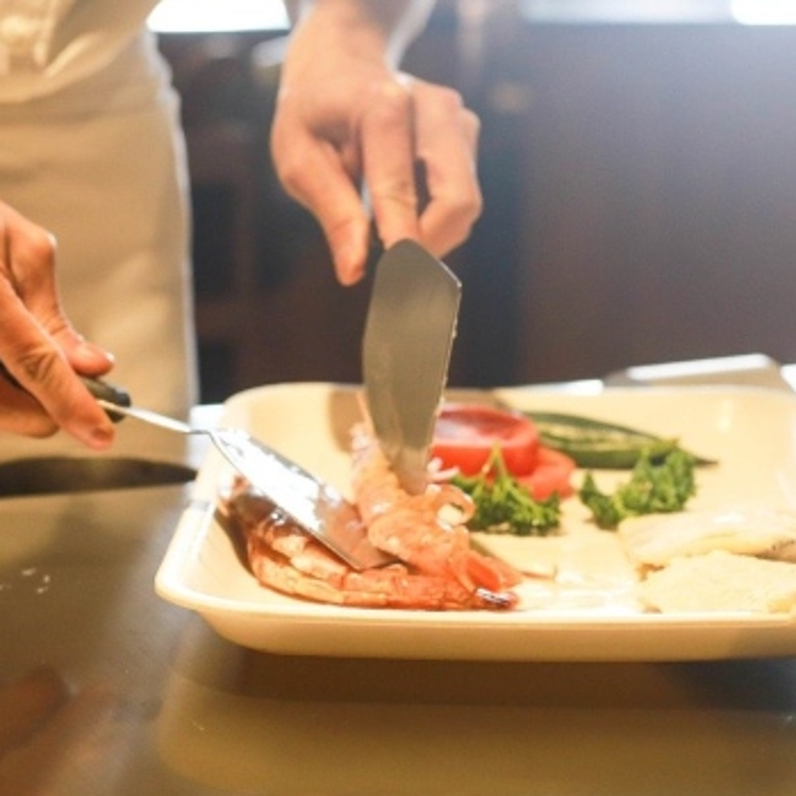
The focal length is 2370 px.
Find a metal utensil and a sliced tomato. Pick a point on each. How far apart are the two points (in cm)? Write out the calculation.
Metal utensil: pixel (255, 469), depth ≈ 95.5 cm
Sliced tomato: pixel (485, 437), depth ≈ 110.4 cm
Difference across the image ≈ 10.2 cm
Depth difference = 110.4 − 95.5 = 14.9 cm
Distance = √(difference across the image² + depth difference²) = √(10.2² + 14.9²) = 18.1 cm
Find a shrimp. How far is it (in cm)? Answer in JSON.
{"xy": [328, 571], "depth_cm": 89.3}
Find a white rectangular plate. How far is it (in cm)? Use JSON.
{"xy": [585, 583], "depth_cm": 96.0}
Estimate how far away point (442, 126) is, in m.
1.14
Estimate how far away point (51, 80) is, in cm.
124.2
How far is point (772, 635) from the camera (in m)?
0.81
